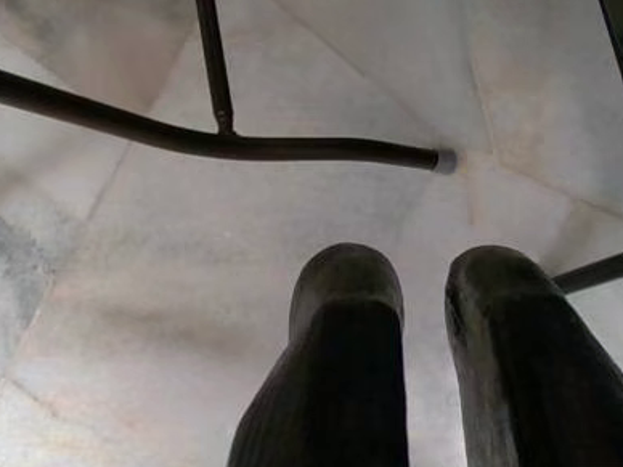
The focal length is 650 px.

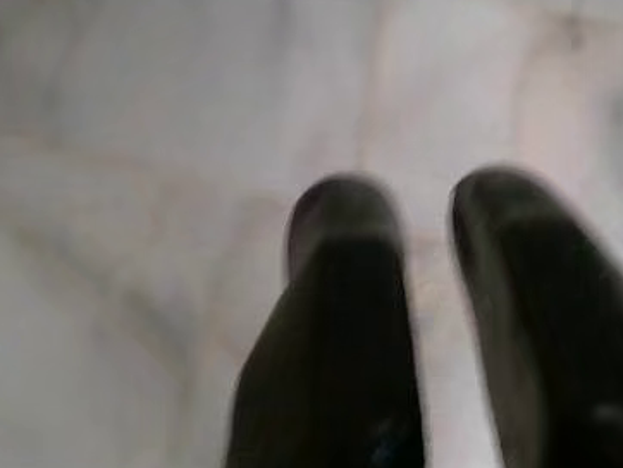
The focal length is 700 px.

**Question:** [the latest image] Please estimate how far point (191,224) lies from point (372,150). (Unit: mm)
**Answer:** 199 millimetres.

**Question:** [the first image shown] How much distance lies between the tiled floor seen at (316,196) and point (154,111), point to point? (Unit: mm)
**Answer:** 215 millimetres.

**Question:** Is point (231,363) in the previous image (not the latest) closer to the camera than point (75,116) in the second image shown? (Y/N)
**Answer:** Y.

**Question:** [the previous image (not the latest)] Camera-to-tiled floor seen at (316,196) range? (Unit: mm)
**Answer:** 695 millimetres.

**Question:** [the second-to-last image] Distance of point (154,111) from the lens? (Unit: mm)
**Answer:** 754 millimetres.

